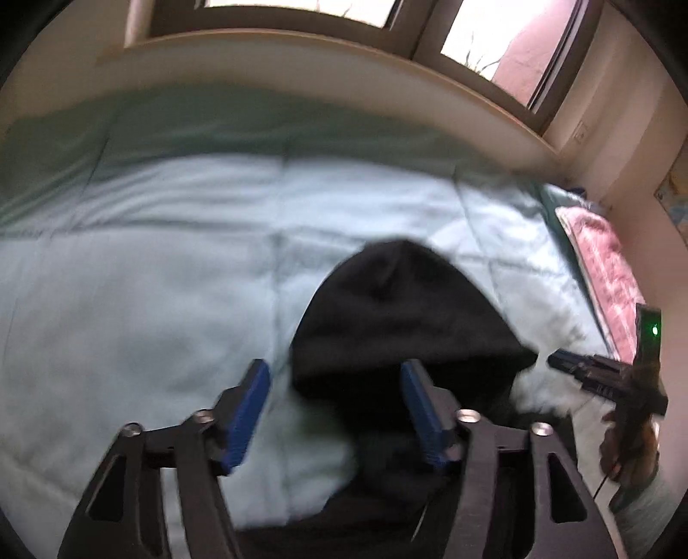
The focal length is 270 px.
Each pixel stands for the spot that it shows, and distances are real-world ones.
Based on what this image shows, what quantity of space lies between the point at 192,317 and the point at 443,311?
0.227 metres

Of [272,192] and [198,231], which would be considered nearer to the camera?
[198,231]

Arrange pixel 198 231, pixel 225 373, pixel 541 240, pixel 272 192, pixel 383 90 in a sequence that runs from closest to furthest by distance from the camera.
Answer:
pixel 225 373 < pixel 198 231 < pixel 272 192 < pixel 383 90 < pixel 541 240

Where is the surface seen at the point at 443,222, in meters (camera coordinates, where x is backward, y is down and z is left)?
(-0.415, -0.122, -0.176)

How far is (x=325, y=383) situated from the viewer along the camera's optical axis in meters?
0.196

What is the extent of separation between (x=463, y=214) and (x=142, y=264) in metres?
0.507

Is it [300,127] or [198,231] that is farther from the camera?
[300,127]

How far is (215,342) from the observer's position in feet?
0.679

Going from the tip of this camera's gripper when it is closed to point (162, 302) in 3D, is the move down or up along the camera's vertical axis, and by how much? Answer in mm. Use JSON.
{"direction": "up", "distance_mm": 28}

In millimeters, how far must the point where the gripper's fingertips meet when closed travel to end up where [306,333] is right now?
83

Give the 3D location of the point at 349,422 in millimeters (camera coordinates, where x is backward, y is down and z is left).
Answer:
(-212, 110, -9)

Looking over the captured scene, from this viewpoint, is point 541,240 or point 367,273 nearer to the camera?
point 367,273

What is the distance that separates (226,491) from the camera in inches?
5.75

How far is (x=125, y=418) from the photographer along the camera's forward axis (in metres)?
0.142

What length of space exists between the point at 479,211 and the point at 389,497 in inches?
20.38

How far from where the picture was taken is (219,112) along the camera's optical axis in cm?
32.7

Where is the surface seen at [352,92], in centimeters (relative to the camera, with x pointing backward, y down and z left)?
(-39.9, -38.3, -2.5)

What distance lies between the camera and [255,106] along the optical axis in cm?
35.2

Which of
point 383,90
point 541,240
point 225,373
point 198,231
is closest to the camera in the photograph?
point 225,373

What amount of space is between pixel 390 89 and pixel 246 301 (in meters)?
0.477

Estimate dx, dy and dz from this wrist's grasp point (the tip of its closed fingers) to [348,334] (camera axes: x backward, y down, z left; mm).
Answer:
(-76, -4, -8)

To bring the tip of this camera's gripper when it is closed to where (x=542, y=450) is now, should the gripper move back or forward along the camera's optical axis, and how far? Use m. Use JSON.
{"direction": "back", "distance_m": 0.077}

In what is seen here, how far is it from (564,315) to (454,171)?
1.293 feet

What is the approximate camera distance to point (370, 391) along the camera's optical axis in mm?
202

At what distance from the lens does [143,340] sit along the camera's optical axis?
0.589 ft

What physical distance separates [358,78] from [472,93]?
10.35 inches

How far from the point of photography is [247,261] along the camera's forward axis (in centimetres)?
26.0
